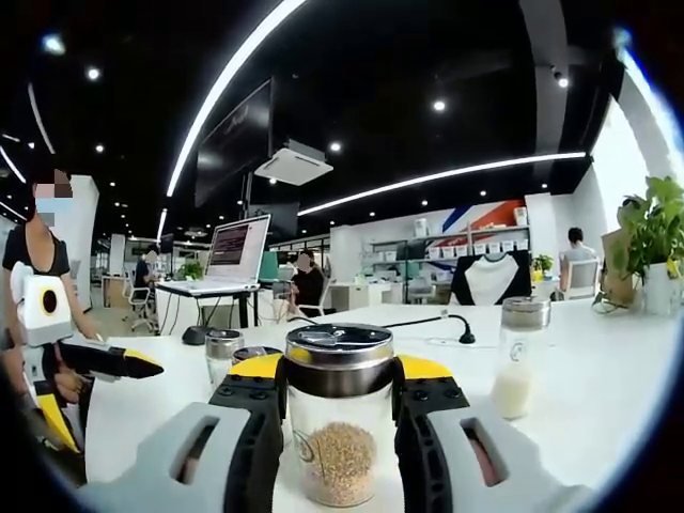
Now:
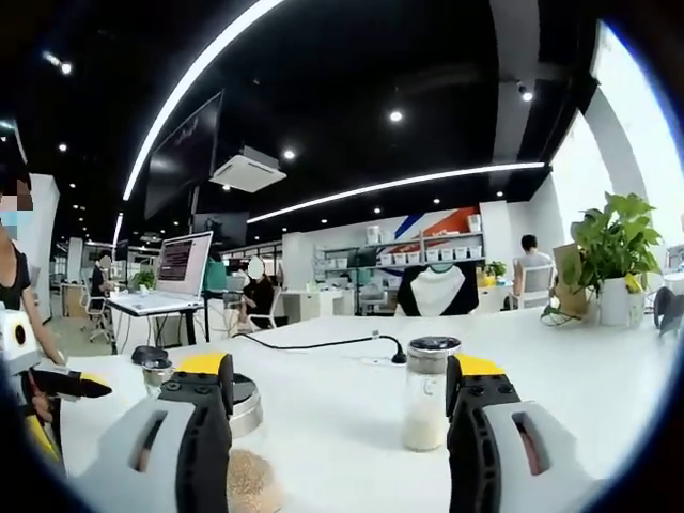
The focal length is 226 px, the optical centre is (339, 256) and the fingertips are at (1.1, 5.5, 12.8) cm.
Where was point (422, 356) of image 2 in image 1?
[517, 308]
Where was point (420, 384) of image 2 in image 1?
[509, 348]
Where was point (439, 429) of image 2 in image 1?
[526, 396]
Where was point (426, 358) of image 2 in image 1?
[522, 311]
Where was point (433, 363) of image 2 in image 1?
[528, 315]
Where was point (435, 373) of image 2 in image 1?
[529, 326]
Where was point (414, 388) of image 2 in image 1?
[506, 350]
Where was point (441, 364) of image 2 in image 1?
[536, 317]
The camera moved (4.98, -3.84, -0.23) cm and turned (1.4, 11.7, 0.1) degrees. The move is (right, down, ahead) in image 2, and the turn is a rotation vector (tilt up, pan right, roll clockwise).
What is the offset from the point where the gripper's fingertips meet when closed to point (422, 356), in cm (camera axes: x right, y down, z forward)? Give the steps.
Same point in image 1: (517, 308)
Lens distortion: large, but it has little effect on this depth
Corrected for the turn = (517, 308) rotated by (-1.4, -11.7, -0.1) degrees = (453, 307)
Shift in y = 307 - 356 = -49 px
Pixels from centre = 307 - 256 = 51 px
Depth = (focal length × move down - pixels from centre × move ahead) / shift = (226 × (-3.84) - 51 × (-0.23)) / (-49) = (-867.84 - (-11.73)) / (-49) = -856.11 / (-49) = 17.5 cm
Right of the camera ≈ 7.3 cm
Down from the camera ≈ 8.8 cm
Offset = (right, down, depth) - fingertips = (7.3, 8.8, 17.5) - (1.1, 5.5, 12.8) = (6.2, 3.3, 4.7) cm
Between the fingers? no
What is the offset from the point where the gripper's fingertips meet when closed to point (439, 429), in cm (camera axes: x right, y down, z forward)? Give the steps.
Same point in image 1: (526, 396)
Lens distortion: too large to triangulate
Depth by eye ≈ 15.6 cm
Right of the camera ≈ 9.8 cm
Down from the camera ≈ 17.0 cm
Offset = (right, down, depth) - fingertips = (9.8, 17.0, 15.6) - (1.1, 5.5, 12.8) = (8.7, 11.5, 2.8) cm
Between the fingers? no
